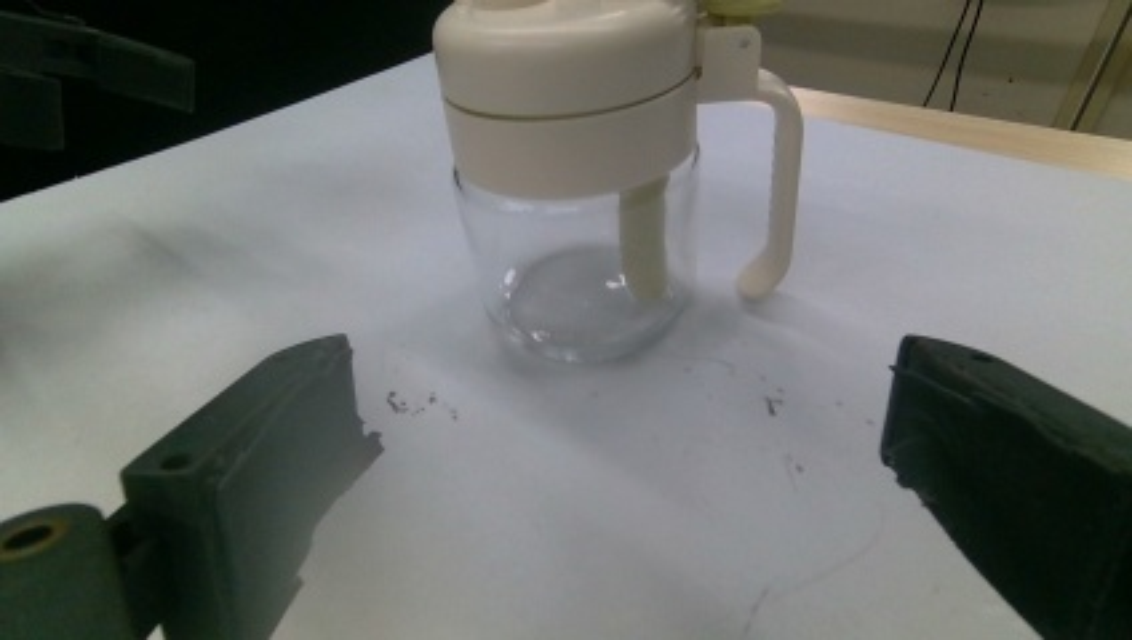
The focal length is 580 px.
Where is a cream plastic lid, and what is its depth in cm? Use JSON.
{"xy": [540, 60], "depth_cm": 14.4}
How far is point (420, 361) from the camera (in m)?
0.223
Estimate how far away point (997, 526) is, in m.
0.065
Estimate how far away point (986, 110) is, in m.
1.190
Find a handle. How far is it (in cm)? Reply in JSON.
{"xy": [730, 46], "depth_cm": 16.3}
